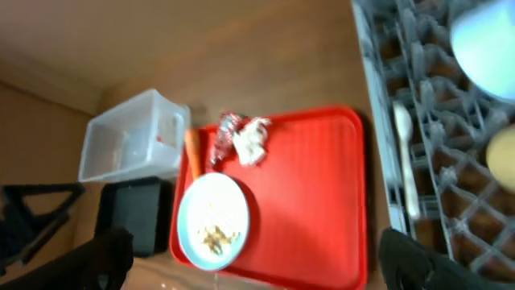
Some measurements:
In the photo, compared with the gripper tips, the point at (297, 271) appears lower.
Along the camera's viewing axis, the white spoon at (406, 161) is 13.7 inches out.
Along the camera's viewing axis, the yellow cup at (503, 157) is 9.7 inches out.
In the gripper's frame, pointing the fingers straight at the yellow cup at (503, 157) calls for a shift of 9.3 inches to the right and 1.7 inches down.
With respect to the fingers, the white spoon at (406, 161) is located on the right.
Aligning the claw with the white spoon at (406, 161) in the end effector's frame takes 8.0 inches to the right and 3.7 inches down.
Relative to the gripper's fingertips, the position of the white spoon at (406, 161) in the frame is higher.
